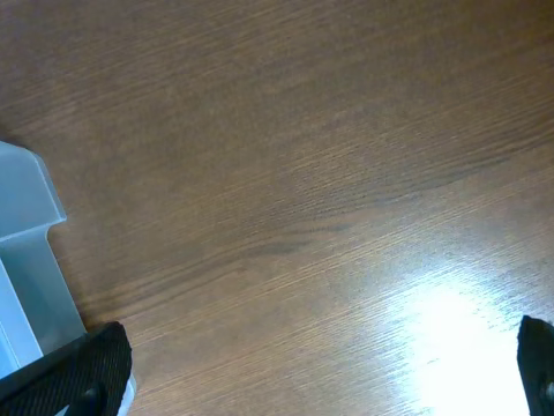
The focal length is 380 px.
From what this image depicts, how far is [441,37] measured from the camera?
325 millimetres

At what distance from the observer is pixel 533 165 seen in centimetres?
33.2

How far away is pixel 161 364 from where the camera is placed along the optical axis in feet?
1.109

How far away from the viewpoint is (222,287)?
1.099ft

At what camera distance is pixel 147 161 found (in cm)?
32.9

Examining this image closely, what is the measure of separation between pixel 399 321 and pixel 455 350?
62 millimetres

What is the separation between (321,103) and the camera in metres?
0.327

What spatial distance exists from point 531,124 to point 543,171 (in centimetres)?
4.6

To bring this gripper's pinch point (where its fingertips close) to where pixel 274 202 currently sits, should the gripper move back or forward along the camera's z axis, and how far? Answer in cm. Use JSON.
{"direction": "forward", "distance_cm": 23.7}

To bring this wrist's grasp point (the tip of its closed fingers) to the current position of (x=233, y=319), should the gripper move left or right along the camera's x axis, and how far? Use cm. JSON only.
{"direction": "left", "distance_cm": 4.5}

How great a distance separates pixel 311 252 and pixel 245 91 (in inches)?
5.97

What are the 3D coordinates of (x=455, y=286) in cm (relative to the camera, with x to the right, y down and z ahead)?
(16.7, 7.3, 33.7)

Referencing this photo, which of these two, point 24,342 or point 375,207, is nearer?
point 24,342

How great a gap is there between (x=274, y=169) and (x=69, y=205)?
175 mm

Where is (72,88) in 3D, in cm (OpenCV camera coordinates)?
(-17.0, -10.0, 32.5)

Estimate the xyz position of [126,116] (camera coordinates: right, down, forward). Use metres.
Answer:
(-0.126, -0.078, 0.327)

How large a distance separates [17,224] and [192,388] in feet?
0.666

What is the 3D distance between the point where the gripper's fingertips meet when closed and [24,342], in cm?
18.7

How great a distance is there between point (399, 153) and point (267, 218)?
133 millimetres

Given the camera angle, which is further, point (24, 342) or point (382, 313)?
point (382, 313)

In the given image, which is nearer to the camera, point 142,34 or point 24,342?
point 24,342

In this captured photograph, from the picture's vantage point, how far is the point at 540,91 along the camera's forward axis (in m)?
0.328

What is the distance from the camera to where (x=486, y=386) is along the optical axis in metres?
0.343

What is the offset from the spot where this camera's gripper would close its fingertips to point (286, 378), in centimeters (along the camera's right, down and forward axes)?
(0.2, 12.0, 24.5)

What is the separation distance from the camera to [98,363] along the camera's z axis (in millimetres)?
79
